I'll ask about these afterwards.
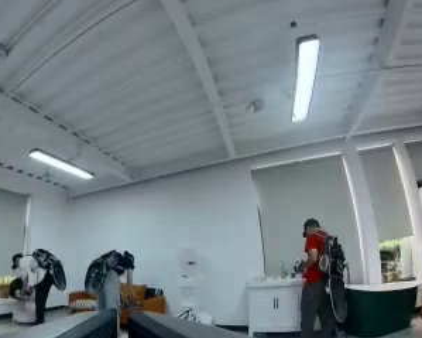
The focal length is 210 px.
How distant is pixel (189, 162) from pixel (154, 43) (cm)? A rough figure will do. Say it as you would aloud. Two hundred seventeen centimetres
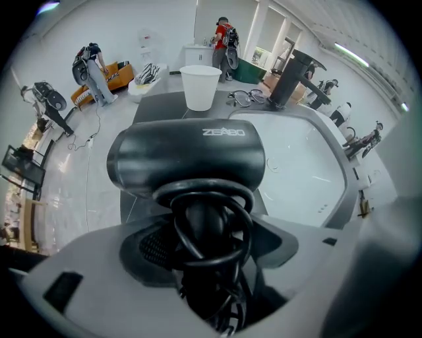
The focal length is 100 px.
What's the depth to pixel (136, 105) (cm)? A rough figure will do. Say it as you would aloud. One hundred thirty-one centimetres
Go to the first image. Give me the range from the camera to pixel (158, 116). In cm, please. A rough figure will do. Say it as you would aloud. Two hundred fifty-five centimetres
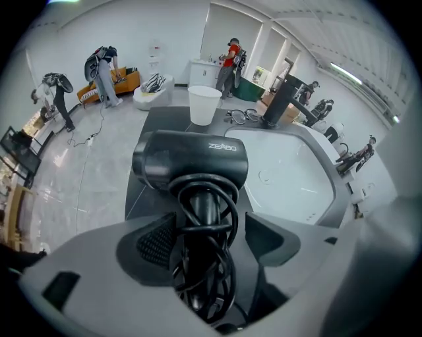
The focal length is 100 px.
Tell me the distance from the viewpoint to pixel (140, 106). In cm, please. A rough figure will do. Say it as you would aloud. One hundred thirty-six centimetres
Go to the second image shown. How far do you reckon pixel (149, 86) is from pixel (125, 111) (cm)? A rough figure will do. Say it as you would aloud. Fifty-eight centimetres
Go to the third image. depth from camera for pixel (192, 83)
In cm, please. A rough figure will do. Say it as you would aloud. Two hundred three centimetres
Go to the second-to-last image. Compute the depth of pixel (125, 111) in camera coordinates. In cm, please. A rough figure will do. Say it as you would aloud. One hundred twenty-three centimetres
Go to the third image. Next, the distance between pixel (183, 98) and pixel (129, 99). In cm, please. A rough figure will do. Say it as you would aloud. One hundred twenty-nine centimetres
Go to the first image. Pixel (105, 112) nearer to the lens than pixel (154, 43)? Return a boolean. False
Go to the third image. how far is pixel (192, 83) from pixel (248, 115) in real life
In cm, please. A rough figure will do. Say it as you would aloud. Two hundred sixty-three centimetres
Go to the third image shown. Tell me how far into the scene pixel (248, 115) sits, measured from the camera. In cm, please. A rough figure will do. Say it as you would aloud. Thirty centimetres
